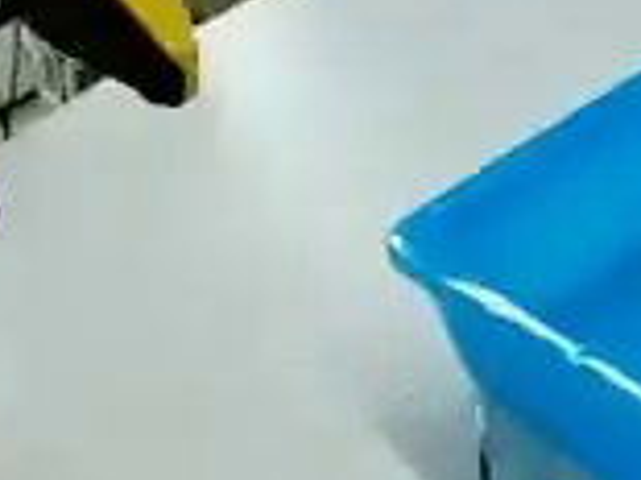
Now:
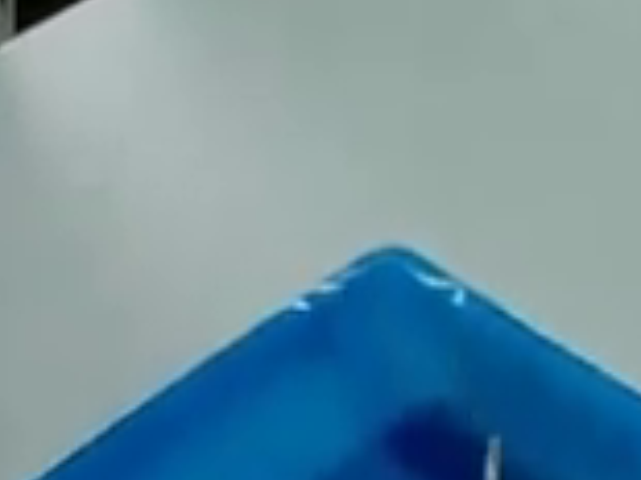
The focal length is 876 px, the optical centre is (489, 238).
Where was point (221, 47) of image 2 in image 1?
[437, 1]
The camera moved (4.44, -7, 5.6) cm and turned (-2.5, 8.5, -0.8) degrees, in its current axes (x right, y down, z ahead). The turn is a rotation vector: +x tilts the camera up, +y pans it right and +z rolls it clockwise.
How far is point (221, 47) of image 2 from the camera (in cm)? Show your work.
Match in image 1: (437, 1)
Lens distortion: too large to triangulate
Estimated depth: about 49.9 cm
